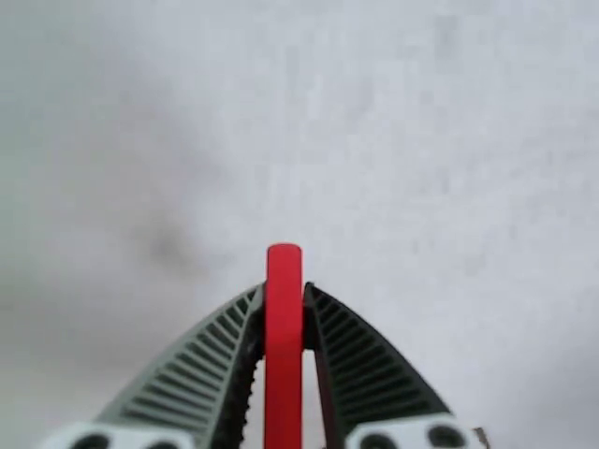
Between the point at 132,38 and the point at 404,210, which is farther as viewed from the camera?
the point at 404,210

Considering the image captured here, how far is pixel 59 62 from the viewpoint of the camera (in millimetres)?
122

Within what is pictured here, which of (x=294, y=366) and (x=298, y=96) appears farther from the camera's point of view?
(x=298, y=96)

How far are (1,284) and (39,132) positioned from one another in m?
0.075

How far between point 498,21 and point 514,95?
0.97 inches

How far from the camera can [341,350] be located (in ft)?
0.319

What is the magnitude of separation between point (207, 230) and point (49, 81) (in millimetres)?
68

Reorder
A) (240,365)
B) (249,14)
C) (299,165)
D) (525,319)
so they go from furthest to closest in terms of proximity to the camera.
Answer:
(525,319), (299,165), (249,14), (240,365)

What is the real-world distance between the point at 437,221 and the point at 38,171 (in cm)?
14.2

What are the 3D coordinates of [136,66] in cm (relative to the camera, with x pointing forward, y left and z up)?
(12.4, 4.8, 4.6)

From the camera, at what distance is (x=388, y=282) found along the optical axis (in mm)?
180

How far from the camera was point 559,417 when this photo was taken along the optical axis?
0.250 meters

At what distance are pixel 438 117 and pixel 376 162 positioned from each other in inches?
0.96

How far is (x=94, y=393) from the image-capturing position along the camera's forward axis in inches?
8.46

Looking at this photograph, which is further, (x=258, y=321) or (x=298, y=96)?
(x=298, y=96)

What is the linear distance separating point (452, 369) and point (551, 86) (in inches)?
5.75

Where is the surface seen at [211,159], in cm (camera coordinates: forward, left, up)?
(14.2, 3.0, 2.2)

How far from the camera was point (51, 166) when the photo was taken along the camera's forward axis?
0.141m

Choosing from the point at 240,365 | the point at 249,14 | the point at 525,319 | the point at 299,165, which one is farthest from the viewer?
the point at 525,319

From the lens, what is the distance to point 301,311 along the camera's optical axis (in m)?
0.109

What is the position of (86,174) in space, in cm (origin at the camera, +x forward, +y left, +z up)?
(14.4, 7.2, 1.7)

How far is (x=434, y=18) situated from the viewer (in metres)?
0.120

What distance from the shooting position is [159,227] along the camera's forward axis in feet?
0.520
